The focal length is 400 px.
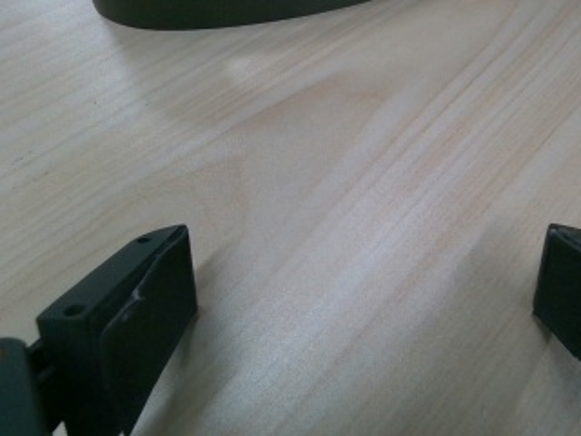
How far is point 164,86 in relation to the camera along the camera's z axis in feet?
0.49

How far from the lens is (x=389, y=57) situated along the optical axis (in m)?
0.15

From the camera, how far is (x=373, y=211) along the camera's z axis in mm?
121

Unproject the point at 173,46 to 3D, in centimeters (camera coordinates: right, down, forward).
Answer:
(-4.5, -6.6, 15.7)

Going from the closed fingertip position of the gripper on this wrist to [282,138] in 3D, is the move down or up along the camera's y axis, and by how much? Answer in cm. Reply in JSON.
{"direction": "up", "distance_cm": 3.4}

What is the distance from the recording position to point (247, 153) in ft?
0.44

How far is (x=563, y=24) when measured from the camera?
146 millimetres

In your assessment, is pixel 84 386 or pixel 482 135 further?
pixel 482 135

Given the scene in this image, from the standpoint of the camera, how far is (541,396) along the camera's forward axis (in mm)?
96

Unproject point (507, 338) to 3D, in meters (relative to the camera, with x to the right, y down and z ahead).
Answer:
(0.060, 0.033, 0.103)

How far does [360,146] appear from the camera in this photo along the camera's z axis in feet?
0.43

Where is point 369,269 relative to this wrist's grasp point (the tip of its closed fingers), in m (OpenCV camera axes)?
(0.003, 0.008, 0.002)

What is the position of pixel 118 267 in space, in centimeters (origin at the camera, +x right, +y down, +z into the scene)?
(-3.1, 0.9, 7.4)

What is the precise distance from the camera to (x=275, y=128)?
0.449 feet

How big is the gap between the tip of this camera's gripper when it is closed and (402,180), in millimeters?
28

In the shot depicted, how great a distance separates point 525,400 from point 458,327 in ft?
0.08

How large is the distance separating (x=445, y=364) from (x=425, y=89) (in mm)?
93

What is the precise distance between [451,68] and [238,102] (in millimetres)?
79

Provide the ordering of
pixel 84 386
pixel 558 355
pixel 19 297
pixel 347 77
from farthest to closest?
pixel 347 77, pixel 19 297, pixel 558 355, pixel 84 386

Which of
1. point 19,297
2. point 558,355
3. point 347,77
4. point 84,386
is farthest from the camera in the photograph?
point 347,77

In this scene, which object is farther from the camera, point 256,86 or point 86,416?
point 256,86

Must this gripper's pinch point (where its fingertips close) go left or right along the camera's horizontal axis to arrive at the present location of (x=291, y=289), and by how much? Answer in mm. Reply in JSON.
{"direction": "left", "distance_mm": 20}

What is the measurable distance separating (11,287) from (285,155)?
9.0 cm

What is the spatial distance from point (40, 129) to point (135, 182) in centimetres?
4.2

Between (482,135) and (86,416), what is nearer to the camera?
(86,416)

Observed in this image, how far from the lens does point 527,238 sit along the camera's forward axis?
113 mm

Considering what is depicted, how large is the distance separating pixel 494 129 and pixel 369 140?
4.4 cm
